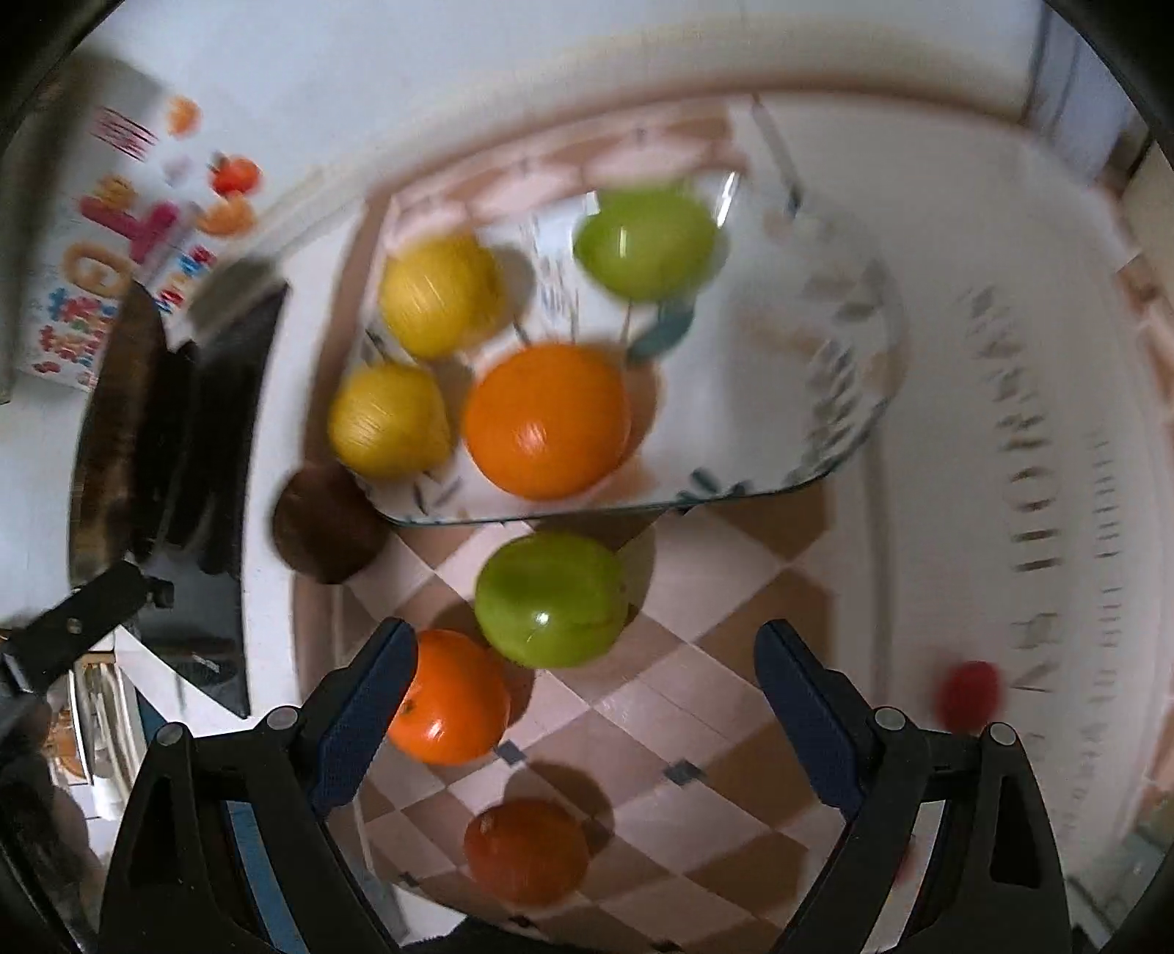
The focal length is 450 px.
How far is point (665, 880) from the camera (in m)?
0.154
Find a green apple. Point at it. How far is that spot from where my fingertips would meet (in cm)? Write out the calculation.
Where the fingertips would meet: at (589, 623), depth ~ 12.9 cm
Green apple: at (548, 601), depth ~ 14.6 cm
Forward = object depth - fingertip depth = 14.6 - 12.9 = 1.7 cm
Right of the fingertips ~ -1.3 cm
Down from the fingertips ~ -0.3 cm
Straight-line distance = sqrt(forward**2 + right**2 + down**2) = sqrt(1.7**2 + (-1.3)**2 + (-0.3)**2) = 2.2 cm
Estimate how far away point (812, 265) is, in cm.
16.1
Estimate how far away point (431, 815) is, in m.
0.199
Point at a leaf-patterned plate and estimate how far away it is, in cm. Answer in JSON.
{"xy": [756, 382], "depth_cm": 16.9}
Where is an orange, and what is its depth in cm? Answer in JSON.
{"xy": [548, 419], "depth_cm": 14.3}
